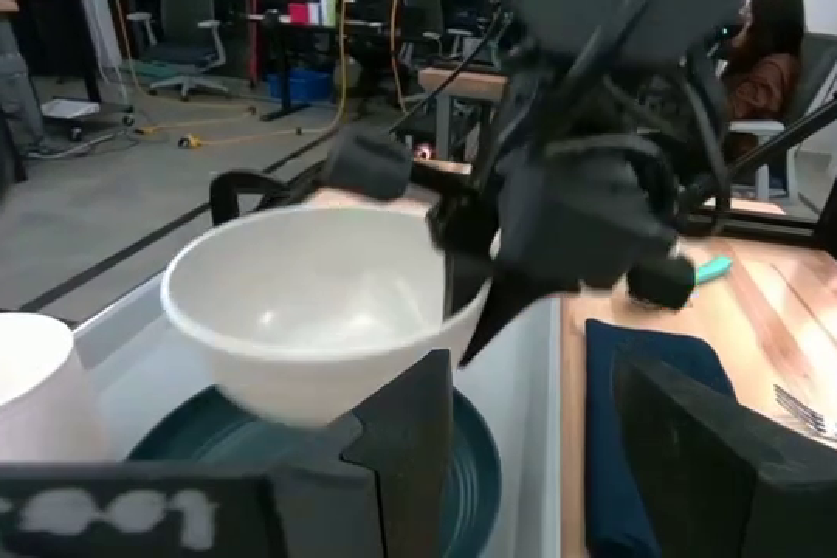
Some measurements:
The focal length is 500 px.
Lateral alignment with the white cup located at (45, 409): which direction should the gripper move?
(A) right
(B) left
(B) left
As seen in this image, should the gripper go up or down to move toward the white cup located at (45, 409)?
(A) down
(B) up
(A) down
